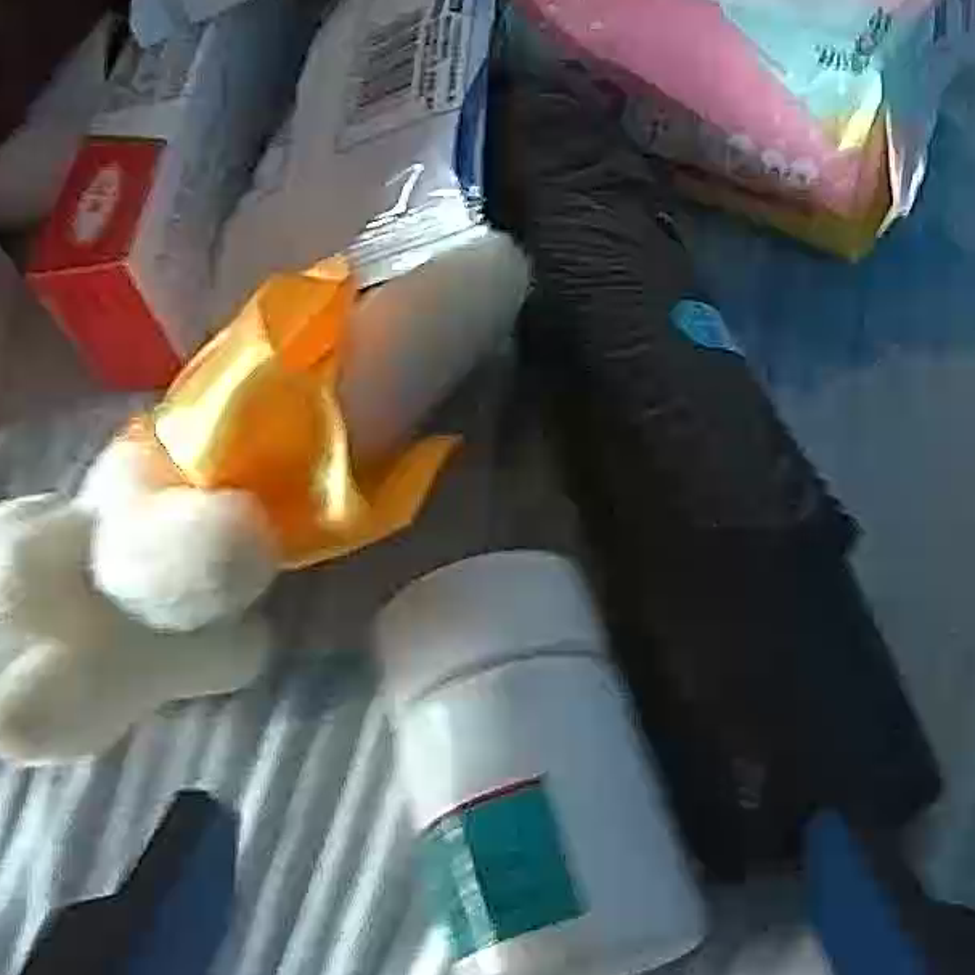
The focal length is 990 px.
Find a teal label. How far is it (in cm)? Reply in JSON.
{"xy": [492, 861], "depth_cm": 11.7}
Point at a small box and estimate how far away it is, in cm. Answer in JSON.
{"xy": [126, 246], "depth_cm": 16.4}
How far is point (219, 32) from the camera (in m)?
0.191
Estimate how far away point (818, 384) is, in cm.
17.8
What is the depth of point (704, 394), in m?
0.145
